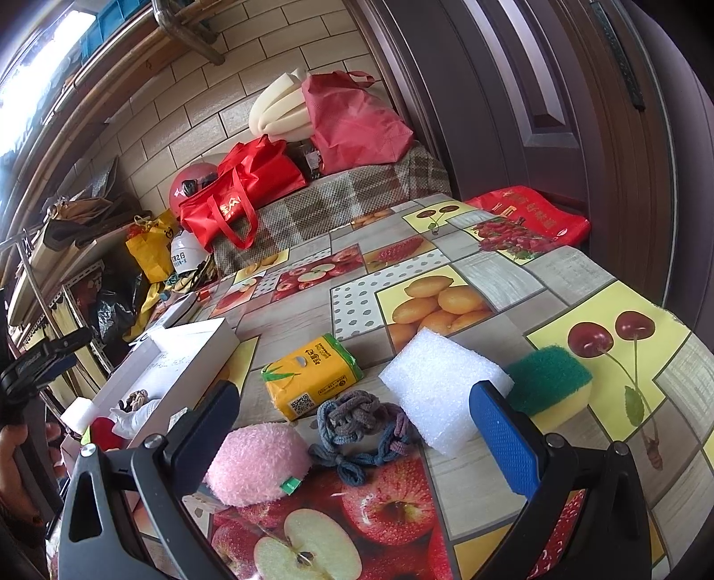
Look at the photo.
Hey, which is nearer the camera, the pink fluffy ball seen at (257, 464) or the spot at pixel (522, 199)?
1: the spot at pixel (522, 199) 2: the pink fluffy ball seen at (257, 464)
2
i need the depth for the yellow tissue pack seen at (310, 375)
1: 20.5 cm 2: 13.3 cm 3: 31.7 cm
1
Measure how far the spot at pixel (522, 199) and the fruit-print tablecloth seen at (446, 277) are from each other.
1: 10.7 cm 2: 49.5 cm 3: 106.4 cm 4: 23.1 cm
2
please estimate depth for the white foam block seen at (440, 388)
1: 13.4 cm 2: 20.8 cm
1
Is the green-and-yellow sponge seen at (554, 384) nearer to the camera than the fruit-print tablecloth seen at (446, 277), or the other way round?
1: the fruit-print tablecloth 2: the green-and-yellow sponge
2
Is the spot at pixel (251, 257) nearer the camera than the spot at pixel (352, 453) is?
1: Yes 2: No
2
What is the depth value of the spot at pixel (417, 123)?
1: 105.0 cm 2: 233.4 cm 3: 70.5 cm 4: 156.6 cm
3
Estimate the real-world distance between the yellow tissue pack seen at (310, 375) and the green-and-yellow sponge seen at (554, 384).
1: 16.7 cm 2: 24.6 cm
1
